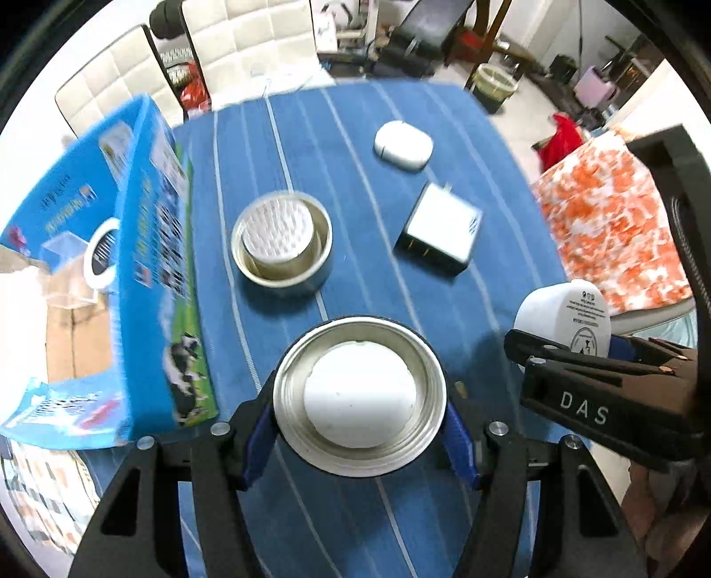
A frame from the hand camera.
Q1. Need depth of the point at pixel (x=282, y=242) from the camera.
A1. 17cm

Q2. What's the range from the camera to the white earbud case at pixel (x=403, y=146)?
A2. 23cm

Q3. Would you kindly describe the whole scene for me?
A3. A black gripper marked "DAS" is reaching over a table, with a round metal container between its jaws. Several small items and an open, mostly blue box are on the table. Pale padded chairs and assorted household clutter can be seen in the background.

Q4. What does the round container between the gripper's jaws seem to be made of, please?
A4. It seems to be made of shiny, silver-coloured metal.

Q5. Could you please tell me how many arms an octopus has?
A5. Eight arms

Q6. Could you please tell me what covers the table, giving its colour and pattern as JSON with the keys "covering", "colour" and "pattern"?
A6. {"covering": "cloth", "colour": "blue", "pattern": "striped"}

